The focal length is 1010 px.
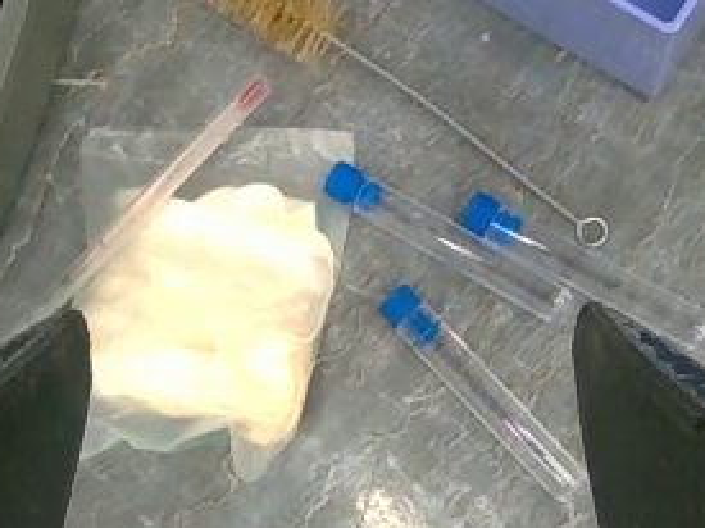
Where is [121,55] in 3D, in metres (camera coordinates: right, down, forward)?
(-0.085, -0.077, 0.365)

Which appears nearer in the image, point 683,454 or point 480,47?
point 683,454

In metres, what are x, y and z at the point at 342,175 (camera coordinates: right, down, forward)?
(-0.003, -0.029, 0.330)

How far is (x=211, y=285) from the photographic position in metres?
0.324

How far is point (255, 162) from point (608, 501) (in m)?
0.230

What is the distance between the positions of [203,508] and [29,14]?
0.169 meters

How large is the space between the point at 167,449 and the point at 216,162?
0.098 metres

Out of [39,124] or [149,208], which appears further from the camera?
[39,124]

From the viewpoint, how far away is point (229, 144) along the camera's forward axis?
1.132ft

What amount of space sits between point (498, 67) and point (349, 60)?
5.1 cm

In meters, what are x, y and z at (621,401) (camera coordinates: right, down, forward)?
(0.034, 0.017, 0.127)

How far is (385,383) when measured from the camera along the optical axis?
33.0 centimetres

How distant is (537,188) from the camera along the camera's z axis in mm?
325

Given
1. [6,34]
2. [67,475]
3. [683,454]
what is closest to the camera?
[683,454]

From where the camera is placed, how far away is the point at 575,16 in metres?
0.289

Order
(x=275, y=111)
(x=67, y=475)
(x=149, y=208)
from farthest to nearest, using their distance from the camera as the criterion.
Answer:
(x=275, y=111), (x=149, y=208), (x=67, y=475)

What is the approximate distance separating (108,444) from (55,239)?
0.085 m

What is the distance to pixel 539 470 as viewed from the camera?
313 mm

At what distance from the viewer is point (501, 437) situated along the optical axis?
1.038 ft

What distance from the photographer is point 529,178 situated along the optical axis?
1.078 ft

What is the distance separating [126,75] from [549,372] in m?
0.183

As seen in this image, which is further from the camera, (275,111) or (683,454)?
(275,111)

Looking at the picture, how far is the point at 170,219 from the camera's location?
334 mm
